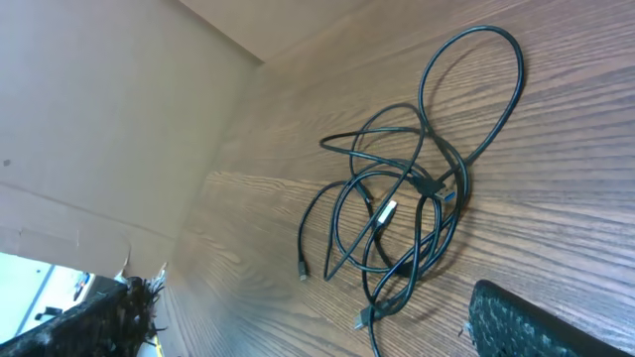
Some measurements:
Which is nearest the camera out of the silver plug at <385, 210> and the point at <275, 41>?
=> Closer: the silver plug at <385, 210>
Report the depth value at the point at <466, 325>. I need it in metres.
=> Looks like 0.246 meters.
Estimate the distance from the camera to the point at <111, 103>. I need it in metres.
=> Roughly 0.861 meters from the viewpoint.
